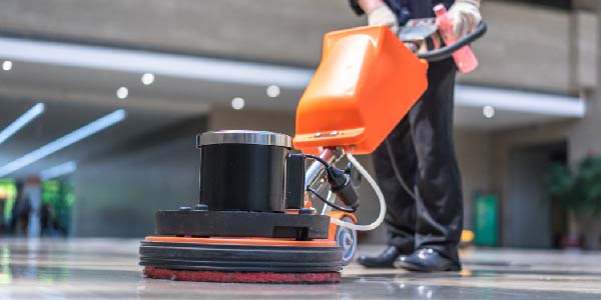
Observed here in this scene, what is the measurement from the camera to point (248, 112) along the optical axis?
1241 centimetres

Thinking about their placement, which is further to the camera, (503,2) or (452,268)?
(503,2)

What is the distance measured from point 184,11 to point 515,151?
7635mm

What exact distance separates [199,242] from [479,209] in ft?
44.1

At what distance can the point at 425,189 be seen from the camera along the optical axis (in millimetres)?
2096

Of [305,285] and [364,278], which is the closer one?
[305,285]

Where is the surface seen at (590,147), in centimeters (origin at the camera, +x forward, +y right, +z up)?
(1259, 455, 4)

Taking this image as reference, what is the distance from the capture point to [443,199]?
6.83ft

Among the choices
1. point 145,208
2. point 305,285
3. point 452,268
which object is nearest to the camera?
point 305,285

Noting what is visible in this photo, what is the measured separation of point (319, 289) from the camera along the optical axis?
121cm

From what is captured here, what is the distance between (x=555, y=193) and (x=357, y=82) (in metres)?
11.7

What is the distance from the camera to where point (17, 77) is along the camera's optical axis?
9641 millimetres

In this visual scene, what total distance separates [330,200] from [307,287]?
0.43 metres

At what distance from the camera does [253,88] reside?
10.5m

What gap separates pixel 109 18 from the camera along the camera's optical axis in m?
8.73

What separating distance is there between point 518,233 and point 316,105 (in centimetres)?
1331

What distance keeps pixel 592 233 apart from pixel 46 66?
8396 mm

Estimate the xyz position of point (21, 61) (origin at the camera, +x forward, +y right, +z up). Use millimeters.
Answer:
(8719, -3027, 962)

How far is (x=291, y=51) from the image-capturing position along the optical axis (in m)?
9.76

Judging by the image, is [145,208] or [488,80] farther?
[145,208]

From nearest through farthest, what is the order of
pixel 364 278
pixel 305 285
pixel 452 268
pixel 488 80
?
pixel 305 285
pixel 364 278
pixel 452 268
pixel 488 80

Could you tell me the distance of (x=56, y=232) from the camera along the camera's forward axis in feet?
42.9

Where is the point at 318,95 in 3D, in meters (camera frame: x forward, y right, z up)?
(1.64, 0.04, 0.11)
